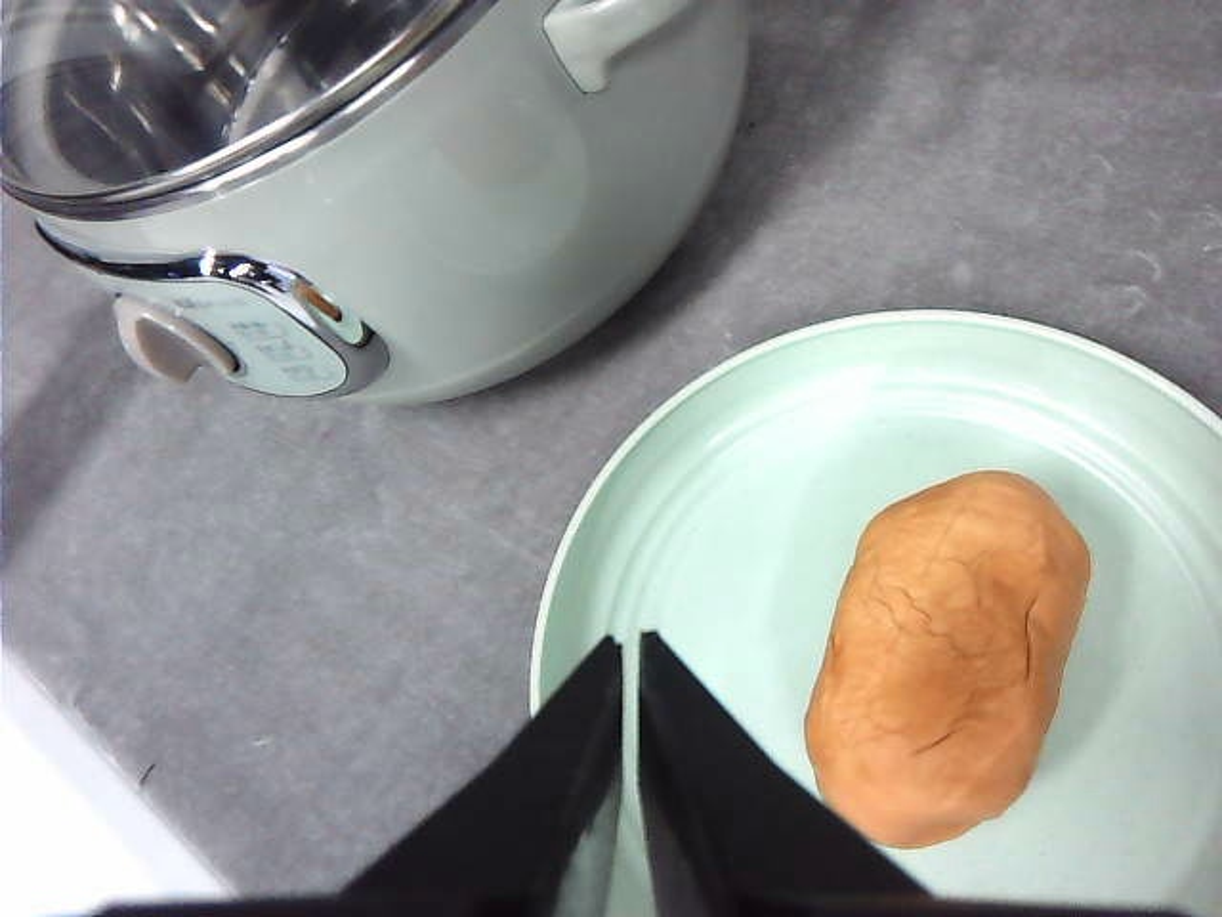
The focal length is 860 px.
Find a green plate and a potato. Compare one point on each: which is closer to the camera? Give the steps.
Green plate: at (715, 533), depth ~ 27.0 cm
Potato: at (936, 696), depth ~ 18.1 cm
Comparison: 18.1 < 27.0
Closer to the camera: potato
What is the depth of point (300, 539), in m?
0.337
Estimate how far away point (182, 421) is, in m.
0.387
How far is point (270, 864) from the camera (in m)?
0.289
